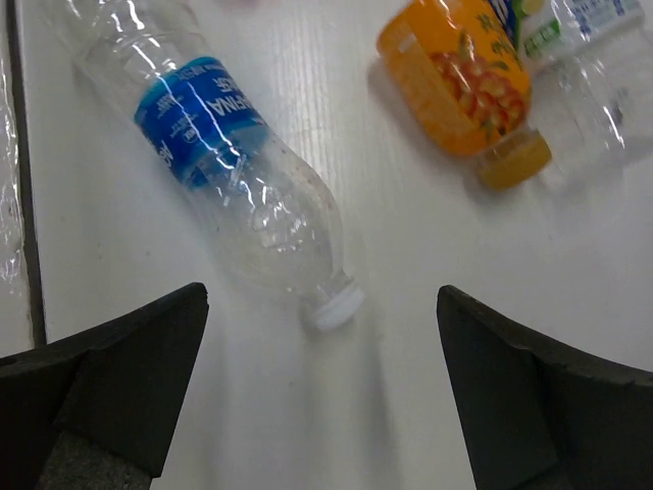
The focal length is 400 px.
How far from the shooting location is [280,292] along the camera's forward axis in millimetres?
245

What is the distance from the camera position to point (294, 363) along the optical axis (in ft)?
0.80

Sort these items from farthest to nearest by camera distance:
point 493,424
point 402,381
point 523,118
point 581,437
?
point 402,381 > point 523,118 > point 493,424 > point 581,437

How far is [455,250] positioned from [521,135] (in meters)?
0.08

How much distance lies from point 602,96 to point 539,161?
0.05 m

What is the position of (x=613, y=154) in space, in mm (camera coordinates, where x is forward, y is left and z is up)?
(241, -169, 53)

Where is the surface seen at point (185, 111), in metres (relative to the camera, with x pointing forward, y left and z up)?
(0.188, 0.071, 0.061)

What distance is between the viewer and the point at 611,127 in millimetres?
224

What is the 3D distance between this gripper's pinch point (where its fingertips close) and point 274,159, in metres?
0.09

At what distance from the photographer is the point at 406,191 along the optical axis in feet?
0.84

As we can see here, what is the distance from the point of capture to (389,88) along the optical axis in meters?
0.26

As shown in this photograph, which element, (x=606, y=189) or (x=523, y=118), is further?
(x=606, y=189)

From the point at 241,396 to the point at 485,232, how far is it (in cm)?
18.5

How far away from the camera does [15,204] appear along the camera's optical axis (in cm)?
22.9

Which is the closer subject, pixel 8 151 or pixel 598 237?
pixel 8 151

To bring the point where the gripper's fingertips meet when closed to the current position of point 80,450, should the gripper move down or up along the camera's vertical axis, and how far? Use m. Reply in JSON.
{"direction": "down", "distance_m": 0.022}

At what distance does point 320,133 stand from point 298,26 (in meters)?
0.07

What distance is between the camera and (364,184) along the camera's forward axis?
255 millimetres

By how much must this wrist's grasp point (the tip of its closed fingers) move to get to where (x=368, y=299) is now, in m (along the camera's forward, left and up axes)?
(0.103, -0.027, -0.017)

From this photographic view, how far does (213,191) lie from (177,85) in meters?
0.05

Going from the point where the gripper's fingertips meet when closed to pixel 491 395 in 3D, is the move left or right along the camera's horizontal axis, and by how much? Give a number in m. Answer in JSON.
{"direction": "right", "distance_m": 0.044}

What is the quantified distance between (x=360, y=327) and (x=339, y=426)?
0.202 feet

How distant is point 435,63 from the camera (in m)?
0.21

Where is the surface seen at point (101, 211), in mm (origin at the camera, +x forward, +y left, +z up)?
(236, 139, 18)

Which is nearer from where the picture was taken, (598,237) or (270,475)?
(270,475)

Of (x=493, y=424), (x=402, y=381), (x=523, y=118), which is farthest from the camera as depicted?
(x=402, y=381)

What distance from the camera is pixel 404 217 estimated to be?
256 mm
